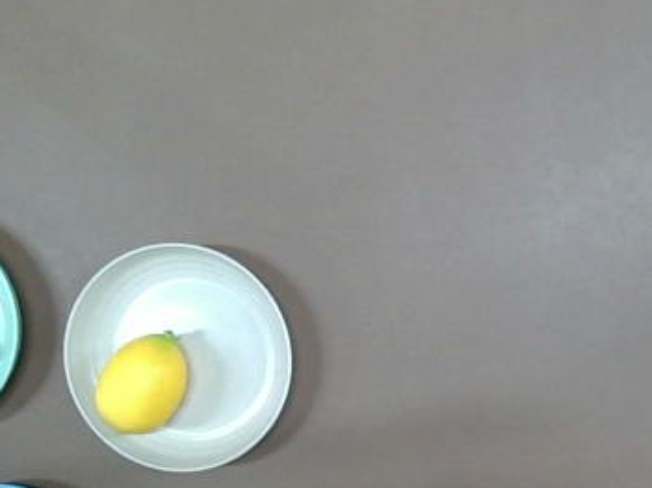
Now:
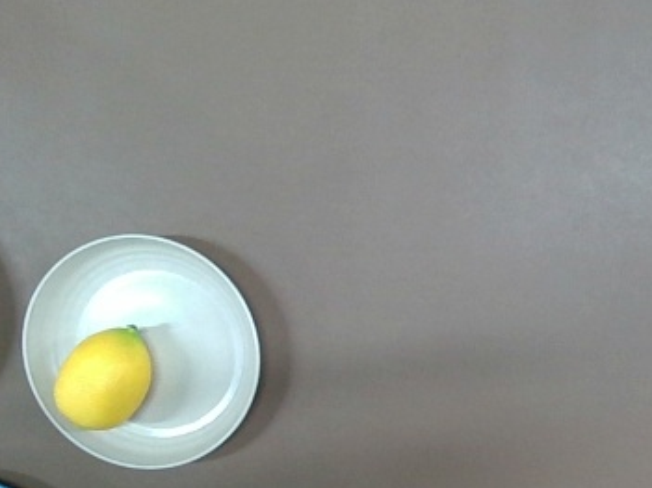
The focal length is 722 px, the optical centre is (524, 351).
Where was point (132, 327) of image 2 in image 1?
[169, 333]
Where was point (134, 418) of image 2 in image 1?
[170, 422]
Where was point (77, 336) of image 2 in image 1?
[115, 344]
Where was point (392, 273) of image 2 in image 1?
[418, 273]
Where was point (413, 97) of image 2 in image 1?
[434, 104]
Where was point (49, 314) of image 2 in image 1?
[88, 324]
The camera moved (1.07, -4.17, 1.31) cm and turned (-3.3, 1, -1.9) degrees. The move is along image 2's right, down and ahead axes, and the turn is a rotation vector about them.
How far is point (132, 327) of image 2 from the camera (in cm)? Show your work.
Match in image 1: (169, 333)
Lens distortion: small
Corrected for the turn = (169, 333) rotated by (3.3, -1, 1.9) degrees = (153, 279)
Parallax in y = 279 - 327 = -48 px
Pixels from centre = 279 - 351 = -72 px
Depth = (focal length * move down - pixels from centre * move ahead) / parallax = (722 * (-4.17) - (-72) * 1.31) / (-48) = (-3010.74 - (-94.32)) / (-48) = -2916.42 / (-48) = 60.8 cm
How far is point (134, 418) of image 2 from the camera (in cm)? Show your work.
Match in image 1: (170, 422)
Lens distortion: small
Corrected for the turn = (170, 422) rotated by (3.3, -1, 1.9) degrees = (154, 369)
Parallax in y = 369 - 418 = -49 px
Pixels from centre = 369 - 351 = 18 px
Depth = (focal length * move down - pixels from centre * move ahead) / parallax = (722 * (-4.17) - 18 * 1.31) / (-49) = (-3010.74 - 23.58) / (-49) = -3034.32 / (-49) = 61.9 cm
